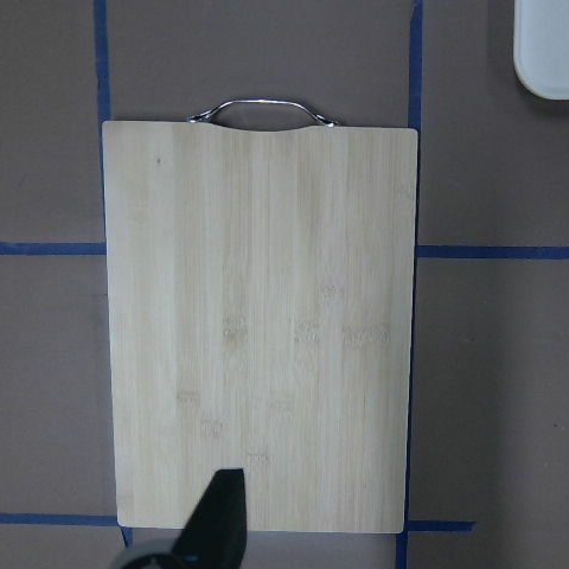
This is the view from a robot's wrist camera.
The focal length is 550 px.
Prompt: Would you say the bamboo cutting board seen at 261,245 is left or right of the gripper?
Response: Left

Prompt: From the tips of the fingers, how far forward along the approach axis is the bamboo cutting board seen at 261,245 (inches)?
Response: 11.0 inches

